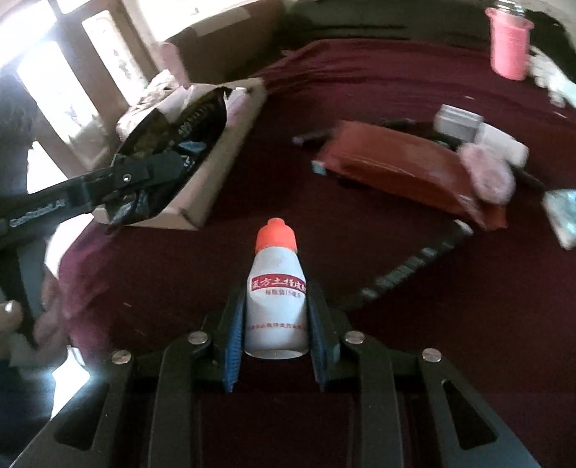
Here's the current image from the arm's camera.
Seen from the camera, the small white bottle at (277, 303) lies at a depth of 0.101 meters.
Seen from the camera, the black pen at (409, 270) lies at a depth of 0.173 meters.
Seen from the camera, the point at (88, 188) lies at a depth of 0.094 meters.
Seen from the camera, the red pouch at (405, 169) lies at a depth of 0.182 meters.
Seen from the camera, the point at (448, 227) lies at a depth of 0.181 meters.
